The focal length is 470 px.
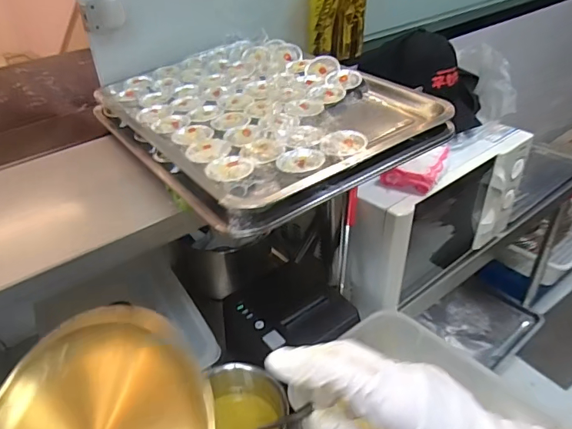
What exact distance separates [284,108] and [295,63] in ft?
0.605

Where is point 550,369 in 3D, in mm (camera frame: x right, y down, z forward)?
(913, 536, 1658)

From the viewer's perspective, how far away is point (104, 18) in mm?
742

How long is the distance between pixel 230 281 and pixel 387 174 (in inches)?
13.73

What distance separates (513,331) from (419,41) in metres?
1.231

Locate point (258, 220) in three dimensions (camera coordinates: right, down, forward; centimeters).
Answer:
(-2.8, 0.6, 48.5)

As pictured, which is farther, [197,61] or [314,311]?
[197,61]

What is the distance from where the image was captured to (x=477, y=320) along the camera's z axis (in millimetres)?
1788

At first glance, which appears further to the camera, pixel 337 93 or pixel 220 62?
pixel 220 62

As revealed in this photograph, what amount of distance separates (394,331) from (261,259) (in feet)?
1.045

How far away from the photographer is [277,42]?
83.2cm

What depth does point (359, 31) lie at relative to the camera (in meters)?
1.042

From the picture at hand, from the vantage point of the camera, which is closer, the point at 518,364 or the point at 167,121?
the point at 167,121

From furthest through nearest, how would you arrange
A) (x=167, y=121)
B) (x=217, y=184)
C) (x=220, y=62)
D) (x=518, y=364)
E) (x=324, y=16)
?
(x=518, y=364) → (x=324, y=16) → (x=220, y=62) → (x=167, y=121) → (x=217, y=184)

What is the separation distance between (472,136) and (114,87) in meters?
0.696

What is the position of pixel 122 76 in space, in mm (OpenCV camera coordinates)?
(-282, -238, 799)

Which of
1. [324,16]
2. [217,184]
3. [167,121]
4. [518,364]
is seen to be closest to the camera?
[217,184]

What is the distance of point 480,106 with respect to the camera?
1066 millimetres

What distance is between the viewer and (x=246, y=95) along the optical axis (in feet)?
2.289

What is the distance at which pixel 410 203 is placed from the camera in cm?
81.3

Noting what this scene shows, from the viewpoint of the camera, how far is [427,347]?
0.659 m

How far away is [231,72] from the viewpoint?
0.779 metres

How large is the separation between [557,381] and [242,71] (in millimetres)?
1536
